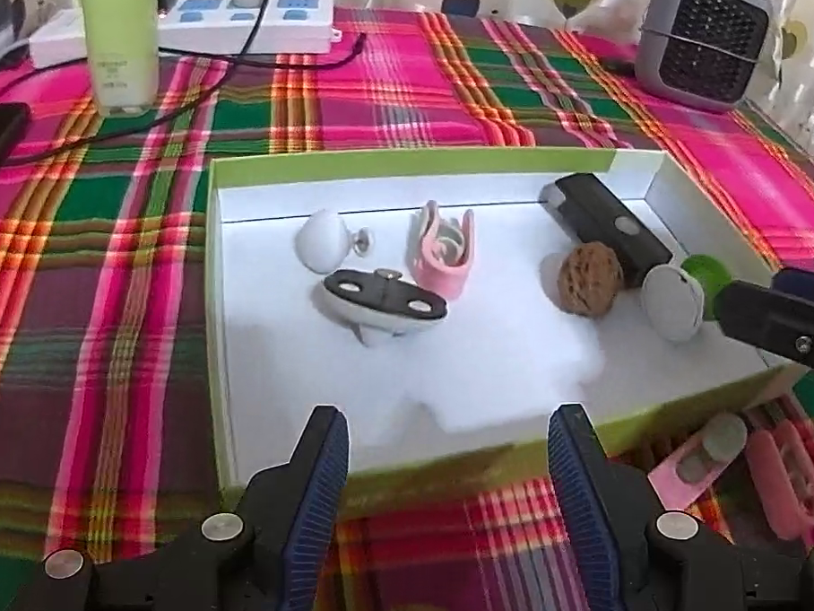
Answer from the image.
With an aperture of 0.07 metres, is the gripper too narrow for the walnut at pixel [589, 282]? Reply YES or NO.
NO
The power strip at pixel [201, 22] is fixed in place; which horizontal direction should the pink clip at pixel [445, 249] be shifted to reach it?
left
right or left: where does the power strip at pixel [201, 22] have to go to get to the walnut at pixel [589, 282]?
right
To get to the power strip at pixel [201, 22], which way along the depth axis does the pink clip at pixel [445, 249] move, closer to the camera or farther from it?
farther
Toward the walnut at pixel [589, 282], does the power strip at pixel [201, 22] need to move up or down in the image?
down
